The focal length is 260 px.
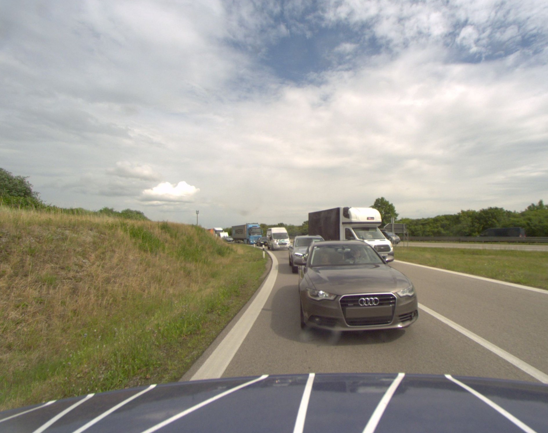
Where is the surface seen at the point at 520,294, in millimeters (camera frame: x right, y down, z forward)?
(6474, 2004, 5888)

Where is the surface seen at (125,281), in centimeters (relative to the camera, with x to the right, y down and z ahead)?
(-477, 219, 942)

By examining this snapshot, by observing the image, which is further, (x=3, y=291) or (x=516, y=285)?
(x=516, y=285)

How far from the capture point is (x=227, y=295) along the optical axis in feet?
25.7

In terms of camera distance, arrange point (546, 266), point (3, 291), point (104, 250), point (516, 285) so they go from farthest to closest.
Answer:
point (546, 266) > point (104, 250) > point (516, 285) > point (3, 291)

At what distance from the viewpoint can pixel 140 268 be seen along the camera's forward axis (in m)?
10.9

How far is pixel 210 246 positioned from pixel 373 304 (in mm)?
19921

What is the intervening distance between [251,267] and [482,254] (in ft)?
60.5

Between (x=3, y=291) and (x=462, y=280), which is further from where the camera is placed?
(x=462, y=280)

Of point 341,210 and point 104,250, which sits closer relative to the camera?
point 104,250

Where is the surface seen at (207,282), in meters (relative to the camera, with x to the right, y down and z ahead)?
(-2.74, 2.86, 11.71)

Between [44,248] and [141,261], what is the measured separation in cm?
310

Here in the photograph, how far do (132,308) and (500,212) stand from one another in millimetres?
63533

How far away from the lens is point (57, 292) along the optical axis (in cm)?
709

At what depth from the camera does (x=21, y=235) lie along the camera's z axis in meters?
8.66

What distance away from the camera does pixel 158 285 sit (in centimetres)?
995

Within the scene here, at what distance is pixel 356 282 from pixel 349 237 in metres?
11.2

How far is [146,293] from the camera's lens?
9099 millimetres

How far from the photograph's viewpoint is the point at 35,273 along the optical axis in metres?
7.42

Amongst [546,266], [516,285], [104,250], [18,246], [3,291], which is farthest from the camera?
[546,266]

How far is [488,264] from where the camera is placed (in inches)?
546

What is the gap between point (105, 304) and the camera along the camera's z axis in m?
7.54

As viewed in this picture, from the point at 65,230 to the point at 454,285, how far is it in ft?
45.1
